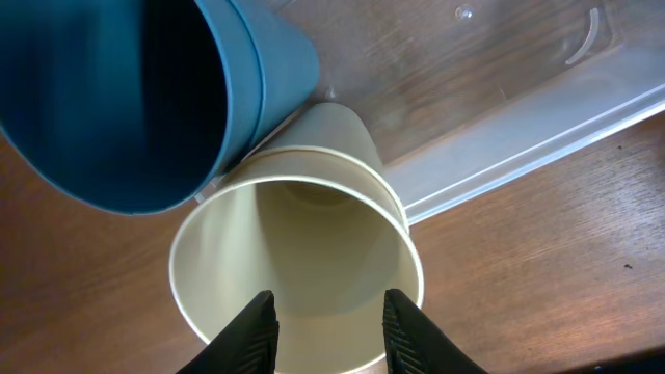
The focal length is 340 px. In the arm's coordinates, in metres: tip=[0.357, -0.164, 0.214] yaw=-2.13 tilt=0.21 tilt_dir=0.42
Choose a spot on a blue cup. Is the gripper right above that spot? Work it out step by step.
Blue cup: at (126, 95)
Going straight down, the gripper lands at: (376, 144)
Gap right in the image ~ -0.109 m
Gap up in the image ~ 0.051 m
Image right, in the arm's axes = (cos(yaw), sin(yaw)) = (cos(-2.13), sin(-2.13)) = (-0.531, -0.848)
Image up, in the arm's axes = (-sin(yaw), cos(yaw)) = (0.848, -0.531)
Move = gap right * image right + gap up * image up = -0.109 * (-0.531, -0.848) + 0.051 * (0.848, -0.531) = (0.101, 0.065) m
New position = tip + move = (0.357, -0.164) + (0.101, 0.065) = (0.458, -0.099) m
Length of the move = sqrt(0.101**2 + 0.065**2) = 0.120 m
Lined up (within 0.02 m)? 0.120 >= 0.02, so no
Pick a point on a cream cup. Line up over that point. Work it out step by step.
Cream cup: at (296, 249)
Going straight down, the gripper lands at: (376, 144)
Gap right in the image ~ -0.038 m
Gap up in the image ~ -0.038 m
Image right, in the arm's axes = (cos(yaw), sin(yaw)) = (cos(-2.13), sin(-2.13)) = (-0.531, -0.848)
Image up, in the arm's axes = (-sin(yaw), cos(yaw)) = (0.848, -0.531)
Move = gap right * image right + gap up * image up = -0.038 * (-0.531, -0.848) + (-0.038) * (0.848, -0.531) = (-0.012, 0.052) m
New position = tip + move = (0.357, -0.164) + (-0.012, 0.052) = (0.345, -0.112) m
Length of the move = sqrt((-0.012)**2 + 0.052**2) = 0.053 m
Lined up before the move (within 0.02 m)? 0.053 >= 0.02, so no
